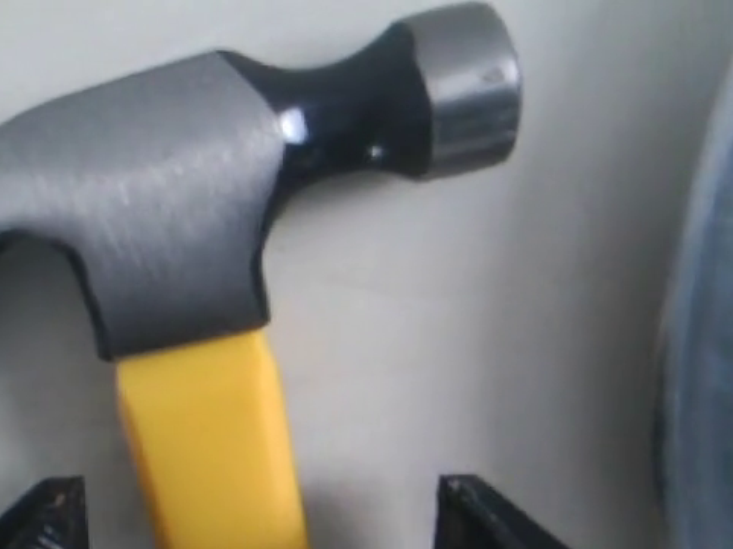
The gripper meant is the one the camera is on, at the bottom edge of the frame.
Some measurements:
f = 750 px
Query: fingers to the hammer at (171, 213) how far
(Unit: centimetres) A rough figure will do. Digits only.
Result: 5
